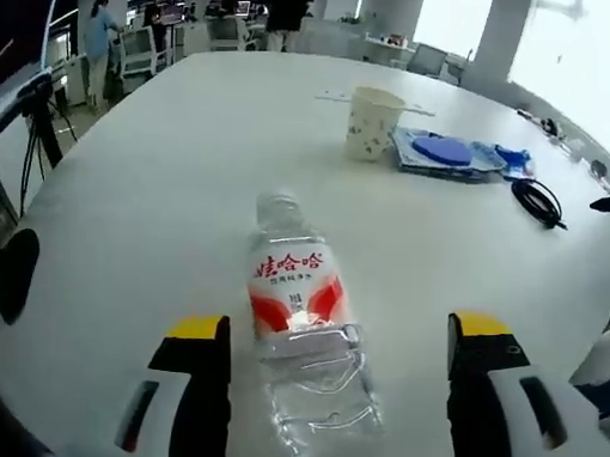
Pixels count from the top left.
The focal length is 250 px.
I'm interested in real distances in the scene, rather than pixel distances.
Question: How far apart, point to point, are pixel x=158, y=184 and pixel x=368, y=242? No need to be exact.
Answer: 222 mm.

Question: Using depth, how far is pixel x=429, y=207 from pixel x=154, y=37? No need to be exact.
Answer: 3017 mm.

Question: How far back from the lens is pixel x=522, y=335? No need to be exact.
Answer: 146 mm.

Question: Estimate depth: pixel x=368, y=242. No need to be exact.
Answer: 213 mm.

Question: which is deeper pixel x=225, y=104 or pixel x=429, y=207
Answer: Pixel x=225, y=104.

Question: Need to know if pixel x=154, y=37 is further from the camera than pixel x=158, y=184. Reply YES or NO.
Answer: YES.

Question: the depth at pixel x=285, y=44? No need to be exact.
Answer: 2092 mm.

